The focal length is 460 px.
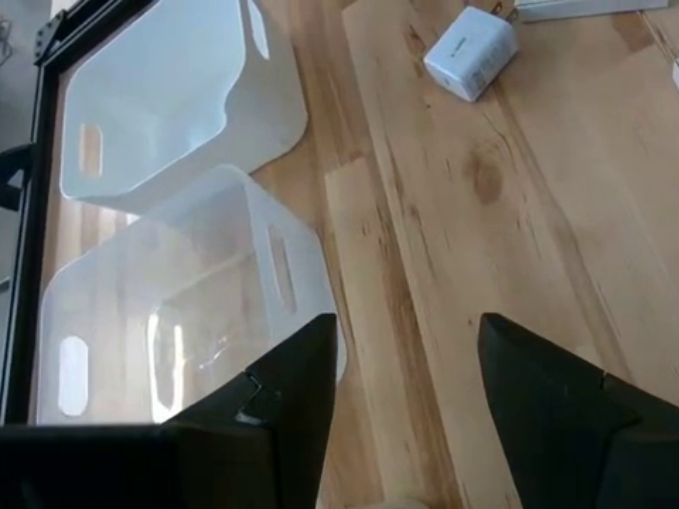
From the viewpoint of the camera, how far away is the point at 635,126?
23.5 centimetres

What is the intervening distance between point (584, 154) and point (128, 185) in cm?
38.2

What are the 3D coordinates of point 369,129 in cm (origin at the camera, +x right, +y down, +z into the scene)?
(2.3, -9.1, 33.5)

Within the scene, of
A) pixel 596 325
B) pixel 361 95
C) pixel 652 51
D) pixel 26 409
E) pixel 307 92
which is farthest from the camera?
pixel 26 409

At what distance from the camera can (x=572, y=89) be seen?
0.261 m

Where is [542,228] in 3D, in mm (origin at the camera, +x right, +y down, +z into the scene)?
(114, -15, 248)

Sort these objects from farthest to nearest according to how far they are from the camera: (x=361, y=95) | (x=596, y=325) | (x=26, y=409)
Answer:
(x=26, y=409)
(x=361, y=95)
(x=596, y=325)

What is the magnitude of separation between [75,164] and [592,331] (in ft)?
1.350

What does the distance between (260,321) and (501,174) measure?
0.195 meters

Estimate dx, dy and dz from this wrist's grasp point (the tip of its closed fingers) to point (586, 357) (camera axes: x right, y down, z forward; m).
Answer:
(0.104, 0.031, 0.110)

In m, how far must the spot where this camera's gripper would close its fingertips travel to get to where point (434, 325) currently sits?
0.163

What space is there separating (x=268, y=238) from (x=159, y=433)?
22.8 cm

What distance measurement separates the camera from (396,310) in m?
0.282

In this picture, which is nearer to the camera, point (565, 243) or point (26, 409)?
point (565, 243)

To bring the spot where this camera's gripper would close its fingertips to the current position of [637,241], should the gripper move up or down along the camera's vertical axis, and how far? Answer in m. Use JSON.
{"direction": "up", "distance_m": 0.027}

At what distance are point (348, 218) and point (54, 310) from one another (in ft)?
0.745

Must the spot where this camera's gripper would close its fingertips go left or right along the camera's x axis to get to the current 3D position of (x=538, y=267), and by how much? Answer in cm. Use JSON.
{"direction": "right", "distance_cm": 9.0}

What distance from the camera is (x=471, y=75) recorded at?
273mm

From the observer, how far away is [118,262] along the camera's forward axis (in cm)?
34.3

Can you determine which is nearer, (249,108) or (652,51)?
(652,51)

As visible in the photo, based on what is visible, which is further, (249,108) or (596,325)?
(249,108)

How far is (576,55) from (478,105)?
0.063m

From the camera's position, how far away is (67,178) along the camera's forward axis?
1.272 ft

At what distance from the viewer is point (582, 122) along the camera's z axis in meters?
0.252

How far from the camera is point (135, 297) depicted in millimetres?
427

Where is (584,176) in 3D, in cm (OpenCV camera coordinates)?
(13.6, -4.4, 24.3)

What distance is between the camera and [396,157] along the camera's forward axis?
31.5 centimetres
